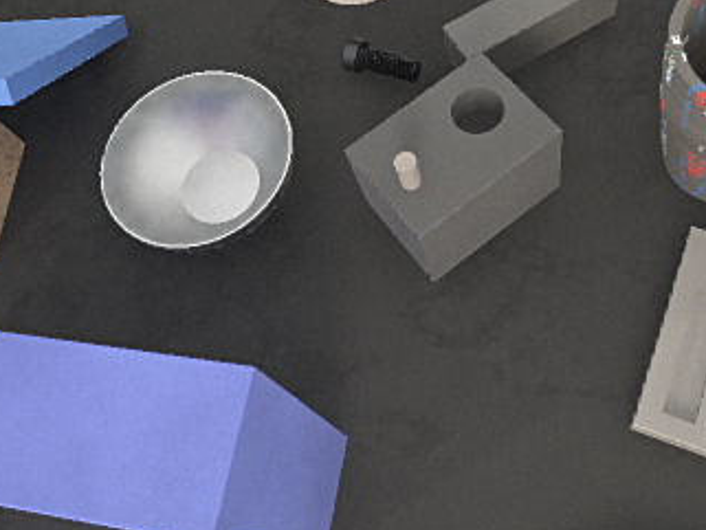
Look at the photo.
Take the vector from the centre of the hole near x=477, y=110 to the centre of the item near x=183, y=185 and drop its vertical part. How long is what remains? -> 141 mm
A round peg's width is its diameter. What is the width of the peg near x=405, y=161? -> 10 mm
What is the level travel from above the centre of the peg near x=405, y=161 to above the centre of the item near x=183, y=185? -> 115 mm
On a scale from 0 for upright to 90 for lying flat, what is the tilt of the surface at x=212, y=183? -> 90 degrees
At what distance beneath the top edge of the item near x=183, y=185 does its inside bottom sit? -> 35 mm
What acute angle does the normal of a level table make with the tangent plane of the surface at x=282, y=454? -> 0 degrees
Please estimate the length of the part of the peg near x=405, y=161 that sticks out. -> 17 mm
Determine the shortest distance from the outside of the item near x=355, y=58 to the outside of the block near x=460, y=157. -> 37 mm
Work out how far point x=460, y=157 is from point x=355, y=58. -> 111 mm
